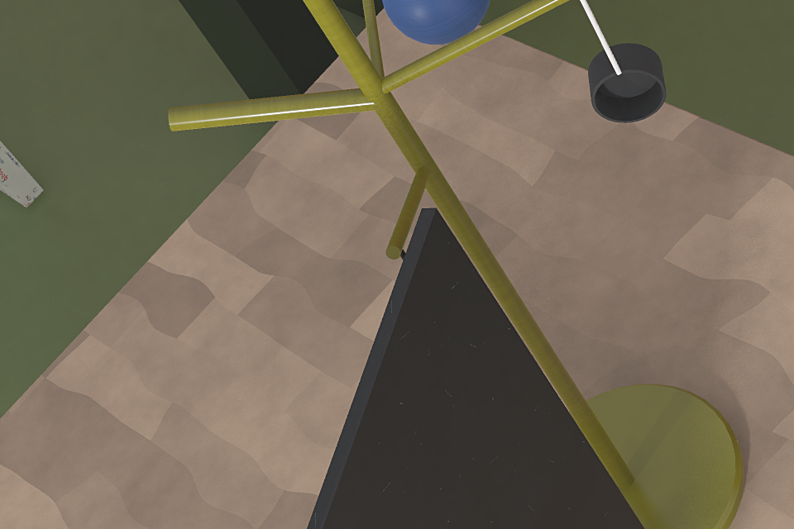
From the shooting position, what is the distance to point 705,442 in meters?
1.273

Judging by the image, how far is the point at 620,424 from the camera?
4.299 ft

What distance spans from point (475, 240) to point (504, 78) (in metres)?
0.524

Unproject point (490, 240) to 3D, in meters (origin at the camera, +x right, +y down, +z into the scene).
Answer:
(0.073, -0.018, 1.482)

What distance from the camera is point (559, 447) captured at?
1.041 metres

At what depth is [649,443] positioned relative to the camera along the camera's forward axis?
129.1cm

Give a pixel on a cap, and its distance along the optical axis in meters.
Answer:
(628,86), 1.019 meters

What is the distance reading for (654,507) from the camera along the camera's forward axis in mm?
1259

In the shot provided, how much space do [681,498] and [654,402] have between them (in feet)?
0.266

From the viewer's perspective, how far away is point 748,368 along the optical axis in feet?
4.304

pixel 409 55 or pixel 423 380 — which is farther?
pixel 409 55

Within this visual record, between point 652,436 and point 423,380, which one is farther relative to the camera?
point 652,436

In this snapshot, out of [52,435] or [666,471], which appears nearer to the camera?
[666,471]

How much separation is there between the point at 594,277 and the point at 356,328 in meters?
0.195

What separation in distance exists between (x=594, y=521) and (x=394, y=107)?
265 mm

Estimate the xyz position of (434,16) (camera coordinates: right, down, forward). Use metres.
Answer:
(0.022, -0.147, 1.135)

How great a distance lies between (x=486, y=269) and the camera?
3.613 ft

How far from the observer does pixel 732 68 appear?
2.606 meters
